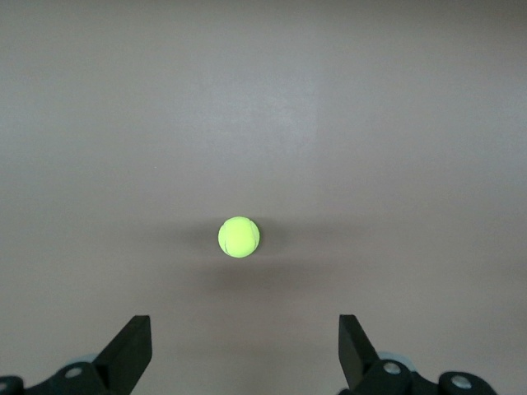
[request] Can I get the width of the small fuzzy yellow-green tennis ball? Report lengths in metres. Leave out the unit.
[reply] 0.063
[request] Distance of the small fuzzy yellow-green tennis ball from the lens? Report lengths in metres. Leave out the unit.
[reply] 0.475
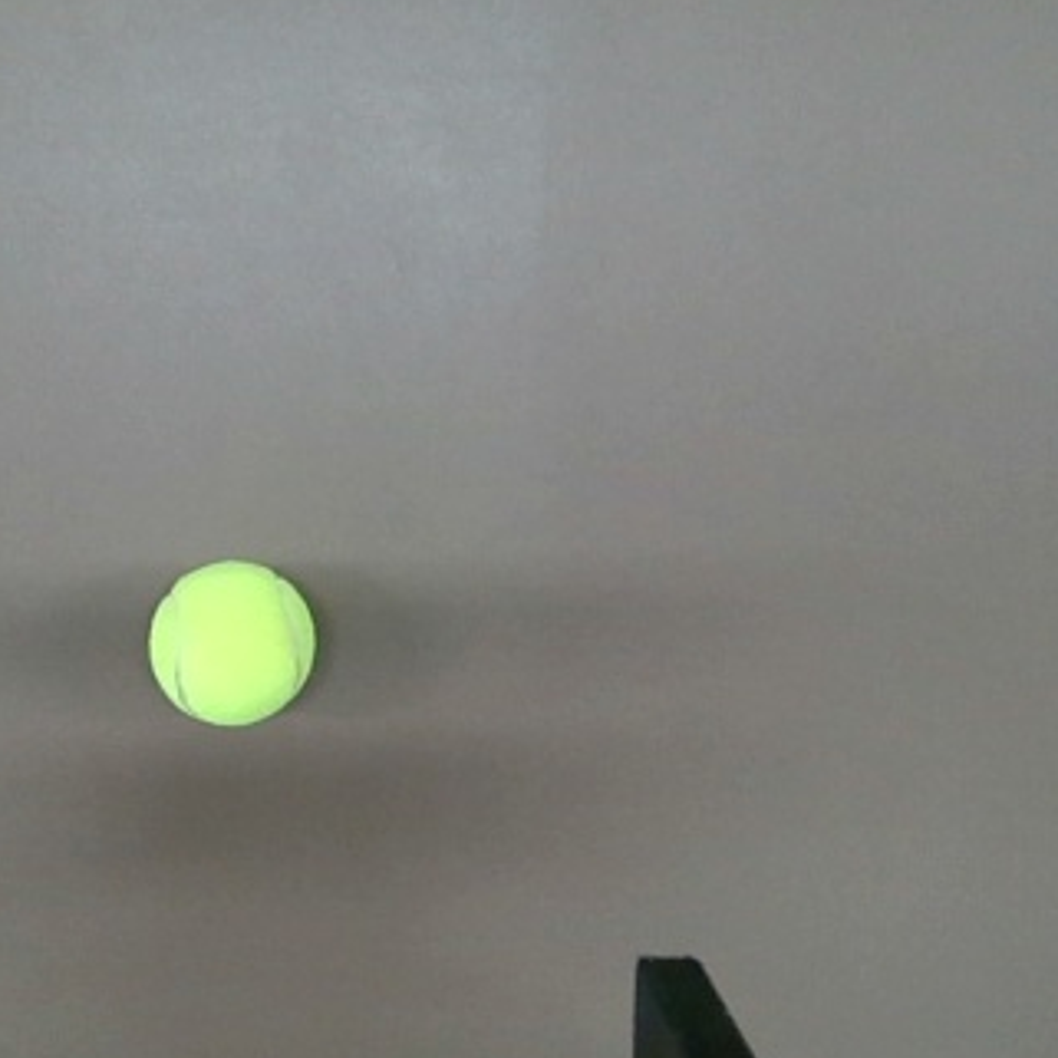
[request] Distance of the small fuzzy yellow-green tennis ball from the lens? Report lengths in metres. Leave out the unit.
[reply] 0.474
